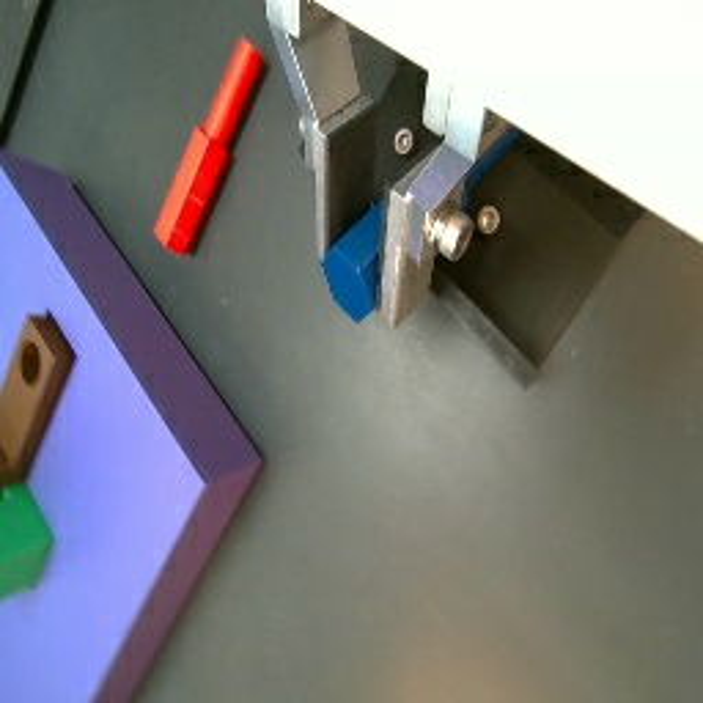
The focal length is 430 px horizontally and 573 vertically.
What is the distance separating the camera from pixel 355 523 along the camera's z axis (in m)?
0.230

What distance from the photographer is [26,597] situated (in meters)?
0.258

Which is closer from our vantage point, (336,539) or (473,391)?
(473,391)

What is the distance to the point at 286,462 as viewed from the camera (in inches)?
9.72

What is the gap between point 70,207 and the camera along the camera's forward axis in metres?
0.289

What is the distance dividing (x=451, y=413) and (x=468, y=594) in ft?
0.217

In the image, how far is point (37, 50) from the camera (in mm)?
334

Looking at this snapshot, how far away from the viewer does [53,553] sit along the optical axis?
248 millimetres

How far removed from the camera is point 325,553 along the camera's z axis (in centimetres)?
23.7

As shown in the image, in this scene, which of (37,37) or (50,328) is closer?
(50,328)

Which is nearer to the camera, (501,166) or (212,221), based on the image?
(501,166)

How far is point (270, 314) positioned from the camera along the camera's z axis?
251 millimetres

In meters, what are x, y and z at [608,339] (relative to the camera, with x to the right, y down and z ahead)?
(0.114, -0.005, 0.184)

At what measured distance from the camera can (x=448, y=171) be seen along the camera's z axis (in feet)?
0.355

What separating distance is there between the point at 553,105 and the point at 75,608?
0.288 m

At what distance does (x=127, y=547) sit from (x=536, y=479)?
0.677 feet

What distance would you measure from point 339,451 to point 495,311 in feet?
0.321

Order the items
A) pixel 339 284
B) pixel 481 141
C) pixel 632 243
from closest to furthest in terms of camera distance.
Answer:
1. pixel 481 141
2. pixel 339 284
3. pixel 632 243

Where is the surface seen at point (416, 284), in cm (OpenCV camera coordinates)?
(2.4, -1.7, 14.1)

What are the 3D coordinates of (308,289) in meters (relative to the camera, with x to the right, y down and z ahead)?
(-0.019, -0.027, 0.241)

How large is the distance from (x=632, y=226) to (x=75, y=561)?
0.303 m

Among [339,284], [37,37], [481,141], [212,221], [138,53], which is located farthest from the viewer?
[37,37]

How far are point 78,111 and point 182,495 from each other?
24.7cm
